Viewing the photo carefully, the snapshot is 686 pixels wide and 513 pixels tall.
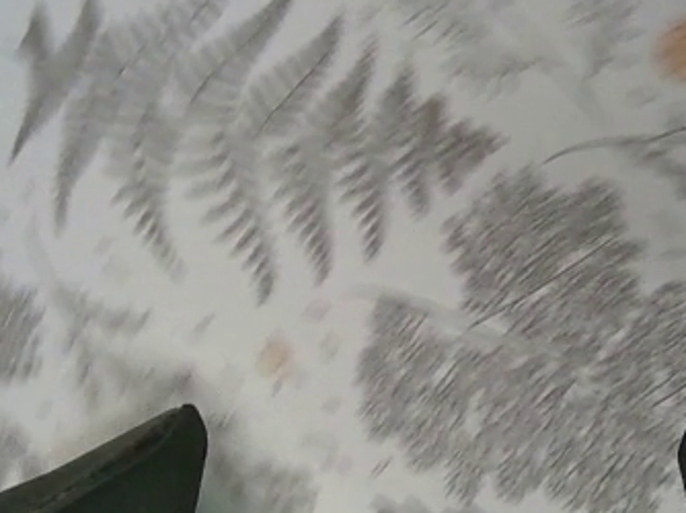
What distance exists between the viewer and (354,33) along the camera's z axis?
258 mm

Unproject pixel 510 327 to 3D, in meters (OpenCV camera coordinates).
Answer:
(0.052, 0.022, 0.248)

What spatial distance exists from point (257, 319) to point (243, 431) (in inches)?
1.48

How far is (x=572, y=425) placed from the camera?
9.60 inches

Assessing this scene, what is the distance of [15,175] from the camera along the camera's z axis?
0.283m

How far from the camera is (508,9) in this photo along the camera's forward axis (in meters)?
0.248

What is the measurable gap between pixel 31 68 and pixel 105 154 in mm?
37

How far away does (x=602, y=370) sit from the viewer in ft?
0.793

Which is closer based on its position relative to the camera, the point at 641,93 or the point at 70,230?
the point at 641,93

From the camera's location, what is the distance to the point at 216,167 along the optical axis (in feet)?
0.880

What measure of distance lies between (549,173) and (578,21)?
0.046m

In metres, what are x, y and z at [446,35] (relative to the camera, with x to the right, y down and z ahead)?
(0.032, -0.068, 0.252)

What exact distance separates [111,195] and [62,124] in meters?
0.028

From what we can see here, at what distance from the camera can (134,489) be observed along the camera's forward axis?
11.9cm

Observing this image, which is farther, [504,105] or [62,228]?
[62,228]

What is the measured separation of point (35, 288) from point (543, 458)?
176 millimetres

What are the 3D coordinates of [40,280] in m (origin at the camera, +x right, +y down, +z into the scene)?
(-0.099, 0.009, 0.282)

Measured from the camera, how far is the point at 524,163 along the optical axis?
0.810ft

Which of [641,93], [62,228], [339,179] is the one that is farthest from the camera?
[62,228]

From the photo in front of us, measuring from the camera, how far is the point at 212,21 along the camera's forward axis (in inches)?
10.56

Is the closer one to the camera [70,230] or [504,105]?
[504,105]

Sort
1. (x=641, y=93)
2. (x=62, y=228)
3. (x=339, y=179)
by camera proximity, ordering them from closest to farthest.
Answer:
(x=641, y=93) → (x=339, y=179) → (x=62, y=228)

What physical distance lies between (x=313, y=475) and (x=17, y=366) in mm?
107
